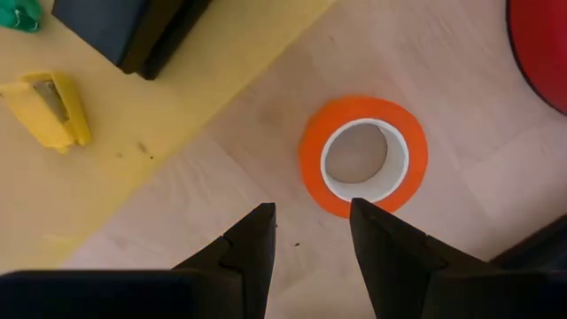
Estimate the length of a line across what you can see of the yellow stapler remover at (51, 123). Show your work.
Physical size ~ 3.9 cm
Edge pixels: (31, 73), (63, 152)
Size in the image = sqrt((63 - 31)**2 + (152 - 73)**2) = 85 px
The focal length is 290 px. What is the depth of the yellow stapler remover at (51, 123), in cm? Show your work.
Depth = focal length * physical size / size in the image = 290 * 3.9 / 85 = 13.3 cm
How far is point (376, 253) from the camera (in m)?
0.081
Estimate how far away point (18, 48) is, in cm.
14.5
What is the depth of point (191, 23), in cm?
14.1
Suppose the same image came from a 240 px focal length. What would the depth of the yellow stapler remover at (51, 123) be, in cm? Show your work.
Depth = focal length * physical size / size in the image = 240 * 3.9 / 85 = 11.0 cm
